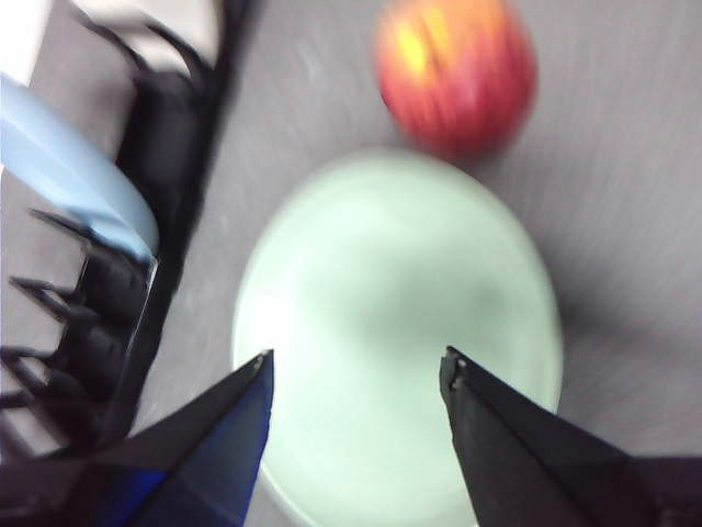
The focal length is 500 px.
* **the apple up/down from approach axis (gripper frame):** up by 3.1 inches
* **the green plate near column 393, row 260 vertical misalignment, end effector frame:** down by 1.1 inches
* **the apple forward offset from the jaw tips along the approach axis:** 4.5 inches
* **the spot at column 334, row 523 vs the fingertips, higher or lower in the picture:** lower
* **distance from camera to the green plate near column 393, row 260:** 11.5 inches
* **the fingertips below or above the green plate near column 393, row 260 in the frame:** below
